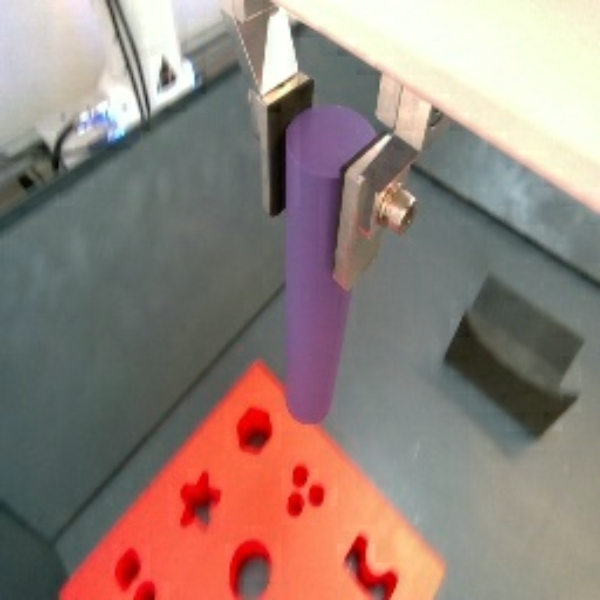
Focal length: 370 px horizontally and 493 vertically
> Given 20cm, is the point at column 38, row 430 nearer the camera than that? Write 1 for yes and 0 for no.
0
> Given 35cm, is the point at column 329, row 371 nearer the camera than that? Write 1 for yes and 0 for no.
1
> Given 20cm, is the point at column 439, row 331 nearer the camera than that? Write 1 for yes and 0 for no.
0
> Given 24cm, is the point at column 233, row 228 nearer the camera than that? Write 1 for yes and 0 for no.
0
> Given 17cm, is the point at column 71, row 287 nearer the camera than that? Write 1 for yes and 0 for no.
0
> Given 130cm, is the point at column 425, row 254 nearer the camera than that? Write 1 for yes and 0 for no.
1
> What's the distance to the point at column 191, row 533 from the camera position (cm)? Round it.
Roughly 32cm.
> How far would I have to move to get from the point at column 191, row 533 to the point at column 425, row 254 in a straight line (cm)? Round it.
Approximately 42cm.
